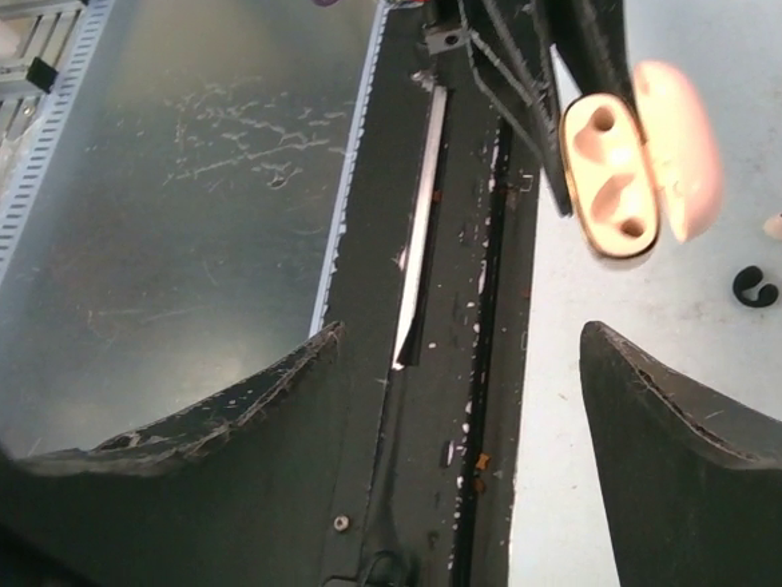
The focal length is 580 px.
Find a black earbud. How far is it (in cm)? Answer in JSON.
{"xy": [747, 278], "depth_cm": 35.5}
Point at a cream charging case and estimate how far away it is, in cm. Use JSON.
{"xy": [634, 175], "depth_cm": 16.7}
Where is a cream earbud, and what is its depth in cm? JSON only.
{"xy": [779, 226], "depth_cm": 35.8}
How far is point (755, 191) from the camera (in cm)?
38.1
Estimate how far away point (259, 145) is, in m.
0.51
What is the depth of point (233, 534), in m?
0.07
